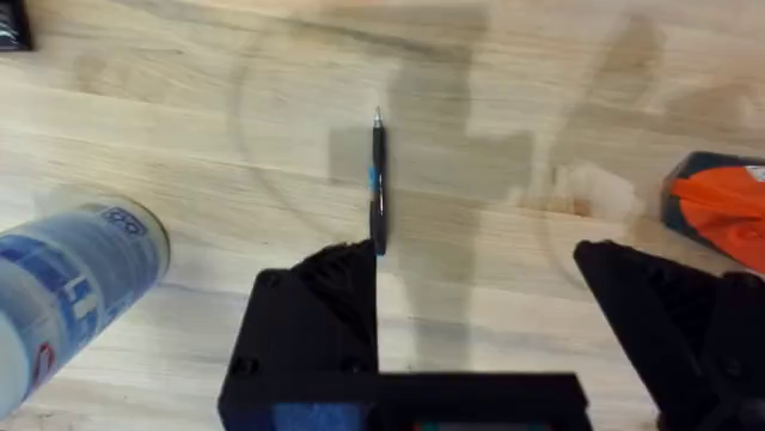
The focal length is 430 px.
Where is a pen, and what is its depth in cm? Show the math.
Pixel: (378, 171)
Endpoints: (377, 108), (379, 255)
Size in the image = √((379 - 377)² + (255 - 108)²) = 147 px
True size ≈ 14.5 cm
Distance = focal length × true size / size in the image = 430 × 14.5 / 147 = 42.4 cm
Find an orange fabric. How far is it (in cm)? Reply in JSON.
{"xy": [721, 195], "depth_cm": 36.8}
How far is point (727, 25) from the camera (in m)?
0.39
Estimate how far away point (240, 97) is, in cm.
40.9
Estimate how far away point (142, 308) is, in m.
0.47
